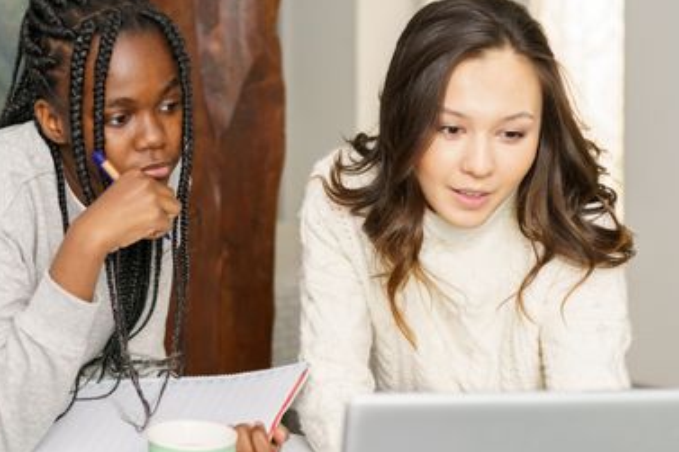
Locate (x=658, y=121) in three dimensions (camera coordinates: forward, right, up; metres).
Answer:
(4.61, 1.13, 0.37)

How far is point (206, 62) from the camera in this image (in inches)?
107

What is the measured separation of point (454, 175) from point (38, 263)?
44cm

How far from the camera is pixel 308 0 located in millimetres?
5515

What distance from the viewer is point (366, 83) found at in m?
5.37

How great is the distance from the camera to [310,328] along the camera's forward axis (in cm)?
138

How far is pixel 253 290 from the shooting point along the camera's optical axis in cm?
282

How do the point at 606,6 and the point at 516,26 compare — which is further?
the point at 606,6

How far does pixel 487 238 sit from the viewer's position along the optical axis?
4.76 ft

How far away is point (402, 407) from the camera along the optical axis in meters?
0.68

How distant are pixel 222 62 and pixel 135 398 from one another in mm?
1487

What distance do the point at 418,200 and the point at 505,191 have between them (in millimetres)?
132

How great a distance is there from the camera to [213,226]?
2.75 meters

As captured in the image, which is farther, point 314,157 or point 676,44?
point 314,157

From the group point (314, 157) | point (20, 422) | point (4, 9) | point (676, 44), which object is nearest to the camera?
point (20, 422)

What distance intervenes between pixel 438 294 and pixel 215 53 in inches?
55.0

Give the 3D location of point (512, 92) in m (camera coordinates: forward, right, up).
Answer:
(1.29, 0.17, 0.13)

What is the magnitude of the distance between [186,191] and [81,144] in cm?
13

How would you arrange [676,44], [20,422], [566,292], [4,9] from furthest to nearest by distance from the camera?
[676,44] > [4,9] > [566,292] > [20,422]

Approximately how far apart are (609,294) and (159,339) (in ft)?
1.65

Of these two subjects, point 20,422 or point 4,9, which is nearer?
point 20,422

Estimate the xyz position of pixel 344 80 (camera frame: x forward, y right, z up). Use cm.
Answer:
(537, 2, 60)

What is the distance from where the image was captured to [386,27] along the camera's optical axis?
5472 mm
